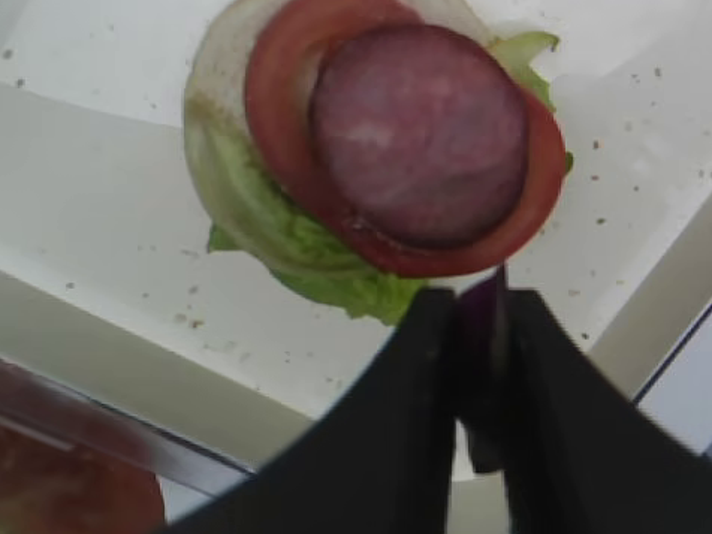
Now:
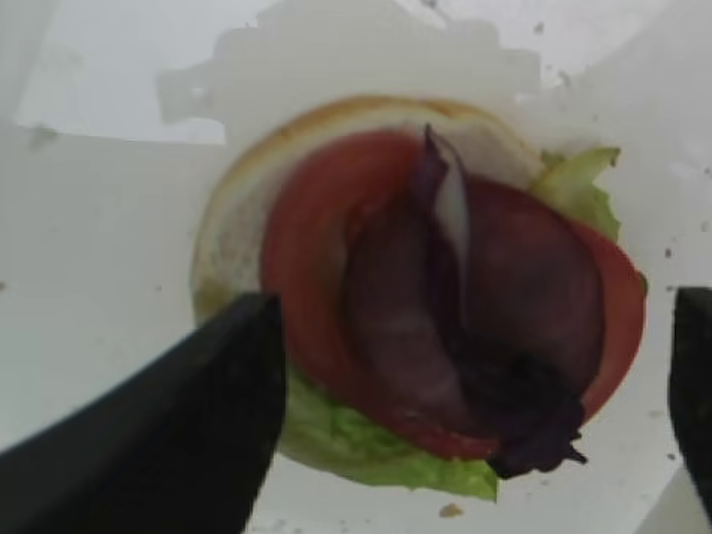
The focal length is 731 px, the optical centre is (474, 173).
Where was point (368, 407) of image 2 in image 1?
[322, 216]
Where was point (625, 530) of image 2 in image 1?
hidden
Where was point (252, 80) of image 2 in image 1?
out of view
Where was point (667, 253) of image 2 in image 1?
[595, 145]
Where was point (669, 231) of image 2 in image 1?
[598, 126]
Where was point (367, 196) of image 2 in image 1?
[341, 31]
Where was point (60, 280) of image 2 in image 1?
[75, 88]
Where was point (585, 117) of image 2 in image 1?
[534, 11]
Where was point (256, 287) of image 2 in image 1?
[240, 105]
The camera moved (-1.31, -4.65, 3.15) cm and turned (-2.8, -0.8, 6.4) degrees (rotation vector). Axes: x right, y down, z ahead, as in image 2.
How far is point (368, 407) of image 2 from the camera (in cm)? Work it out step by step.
Match in image 1: (322, 216)
Lens distortion: small
Corrected for the turn = (322, 216) rotated by (2.8, 0.8, -6.4) degrees = (337, 196)
Disparity in y = 196 − 407 = -211 px
Pixels from centre = 196 − 173 = 23 px
Depth = (focal length × move down − pixels from centre × move ahead) / disparity = (731 × (-4.65) − 23 × 3.15) / (-211) = (-3399.15 − 72.45) / (-211) = -3471.6 / (-211) = 16.5 cm
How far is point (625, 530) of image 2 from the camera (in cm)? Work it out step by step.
Match in image 1: hidden, so can't triangulate
Depth ≈ 23.5 cm
